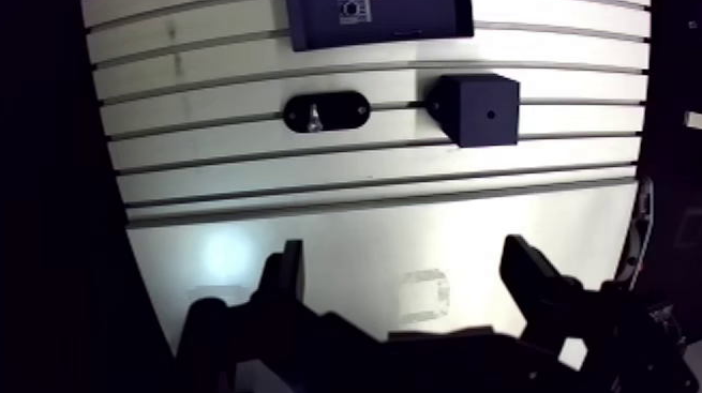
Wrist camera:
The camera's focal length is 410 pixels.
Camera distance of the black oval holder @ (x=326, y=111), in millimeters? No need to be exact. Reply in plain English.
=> The black oval holder @ (x=326, y=111) sits about 477 millimeters away.
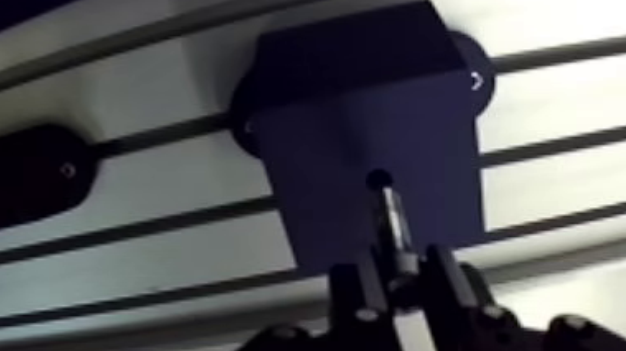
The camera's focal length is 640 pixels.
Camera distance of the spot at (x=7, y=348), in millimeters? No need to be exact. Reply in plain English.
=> The spot at (x=7, y=348) sits about 374 millimeters away.
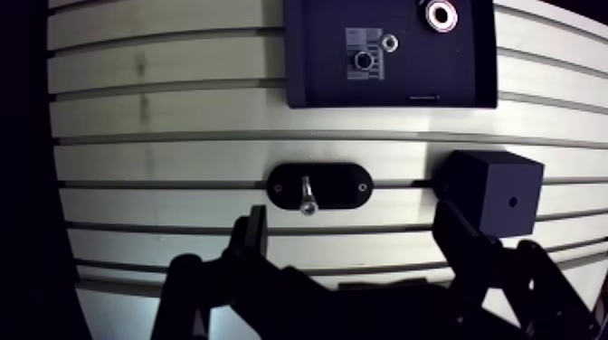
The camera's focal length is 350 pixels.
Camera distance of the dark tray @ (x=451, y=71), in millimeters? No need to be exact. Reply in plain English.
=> The dark tray @ (x=451, y=71) sits about 314 millimeters away.
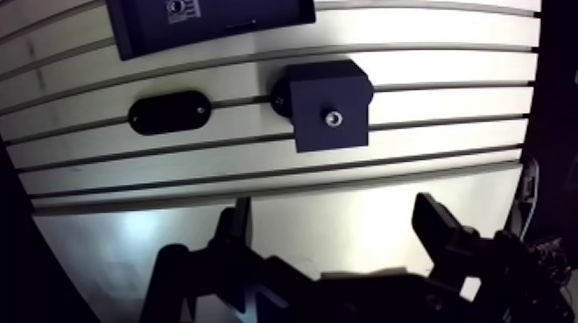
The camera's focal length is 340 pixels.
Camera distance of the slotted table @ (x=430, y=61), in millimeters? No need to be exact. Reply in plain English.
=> The slotted table @ (x=430, y=61) sits about 365 millimeters away.
